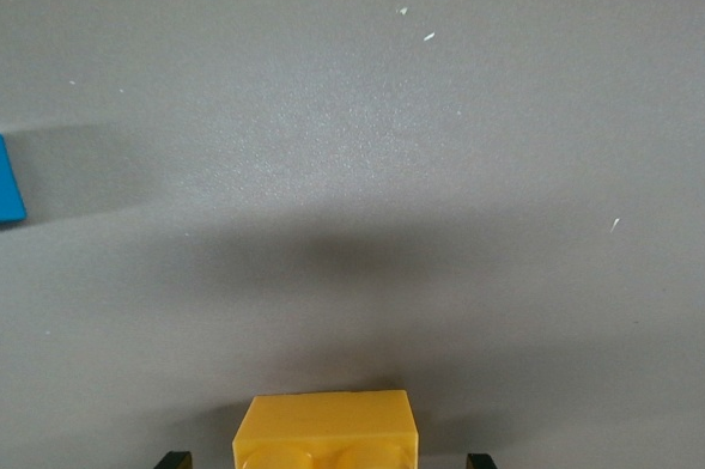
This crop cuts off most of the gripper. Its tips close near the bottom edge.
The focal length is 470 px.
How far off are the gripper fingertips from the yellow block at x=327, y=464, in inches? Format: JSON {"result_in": 0.4}
